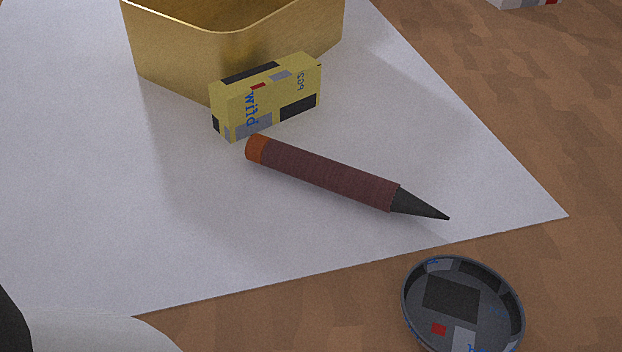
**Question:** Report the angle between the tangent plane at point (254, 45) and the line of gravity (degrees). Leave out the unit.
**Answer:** 0

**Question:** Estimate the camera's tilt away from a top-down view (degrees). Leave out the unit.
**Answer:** 47

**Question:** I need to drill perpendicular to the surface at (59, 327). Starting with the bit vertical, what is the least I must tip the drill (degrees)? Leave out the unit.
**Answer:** 59

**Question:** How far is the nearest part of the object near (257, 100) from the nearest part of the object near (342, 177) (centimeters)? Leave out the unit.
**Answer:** 1.4

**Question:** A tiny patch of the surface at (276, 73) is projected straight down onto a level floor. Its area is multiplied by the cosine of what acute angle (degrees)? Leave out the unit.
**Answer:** 0

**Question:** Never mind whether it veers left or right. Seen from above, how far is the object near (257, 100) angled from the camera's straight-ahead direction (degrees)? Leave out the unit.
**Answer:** 48

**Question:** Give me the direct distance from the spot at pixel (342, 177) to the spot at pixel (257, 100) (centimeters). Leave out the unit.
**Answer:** 7.4

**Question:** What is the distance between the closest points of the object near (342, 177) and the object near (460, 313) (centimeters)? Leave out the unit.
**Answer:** 2.3

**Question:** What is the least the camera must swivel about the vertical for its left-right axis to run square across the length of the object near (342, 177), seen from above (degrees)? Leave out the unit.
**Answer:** 66

